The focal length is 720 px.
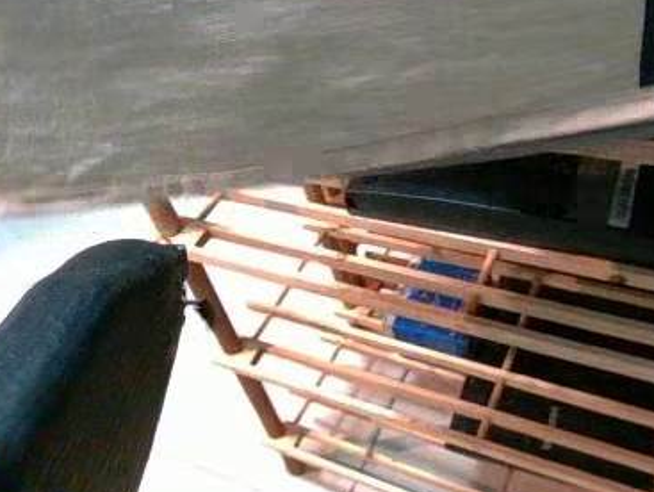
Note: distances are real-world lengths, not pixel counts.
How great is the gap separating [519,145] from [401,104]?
5.9 cm

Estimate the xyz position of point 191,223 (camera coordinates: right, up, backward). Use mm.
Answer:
(-128, 22, -695)

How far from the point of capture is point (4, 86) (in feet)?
1.059

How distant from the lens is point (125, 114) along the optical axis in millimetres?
324

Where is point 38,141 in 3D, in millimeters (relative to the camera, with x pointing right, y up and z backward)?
(-133, 49, -339)

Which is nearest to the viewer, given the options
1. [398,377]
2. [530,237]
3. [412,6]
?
[412,6]

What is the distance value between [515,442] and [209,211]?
0.406 m

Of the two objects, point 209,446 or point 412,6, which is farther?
point 209,446

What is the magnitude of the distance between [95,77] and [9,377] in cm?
27.0

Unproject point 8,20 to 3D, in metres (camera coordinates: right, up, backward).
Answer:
(-0.132, 0.094, -0.301)

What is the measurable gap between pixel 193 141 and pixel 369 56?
9.4 cm

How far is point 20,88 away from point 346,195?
1.142 feet

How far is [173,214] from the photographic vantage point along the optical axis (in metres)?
0.687

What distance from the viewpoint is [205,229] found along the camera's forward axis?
0.690 metres

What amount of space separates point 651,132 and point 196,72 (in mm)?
204

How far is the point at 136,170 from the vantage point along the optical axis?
1.130ft

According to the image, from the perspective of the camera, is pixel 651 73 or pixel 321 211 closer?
pixel 651 73

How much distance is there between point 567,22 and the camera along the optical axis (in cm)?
27.5

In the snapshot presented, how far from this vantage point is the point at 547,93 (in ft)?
0.979

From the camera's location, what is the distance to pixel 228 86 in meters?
0.306

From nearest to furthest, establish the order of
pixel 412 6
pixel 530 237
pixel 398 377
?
pixel 412 6 < pixel 530 237 < pixel 398 377

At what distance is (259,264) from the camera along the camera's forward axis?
2.278 ft

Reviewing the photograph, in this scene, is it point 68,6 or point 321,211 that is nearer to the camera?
point 68,6
